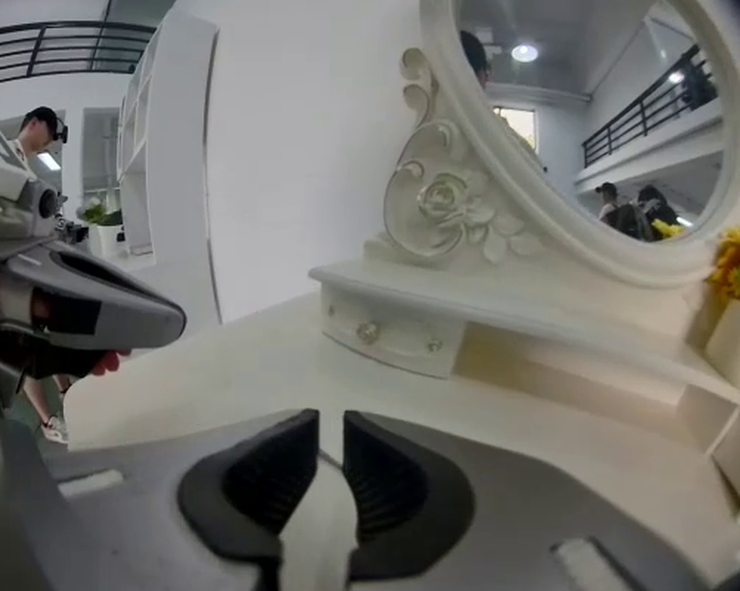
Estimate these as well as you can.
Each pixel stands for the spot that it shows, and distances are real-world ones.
If I drew a straight line from the spot at pixel (x=429, y=378) to the spot at pixel (x=321, y=115), how long would it be?
Answer:
52.9 cm.
Quick one: depth of the spot at pixel (x=429, y=378)?
Answer:
22.8 cm.
I want to know how far the spot at pixel (x=331, y=429) is from the spot at pixel (x=417, y=172).
Answer:
31.4 cm.
Which would the camera see as farther away: the spot at pixel (x=331, y=429) or the spot at pixel (x=336, y=256)?
Answer:
The spot at pixel (x=336, y=256).
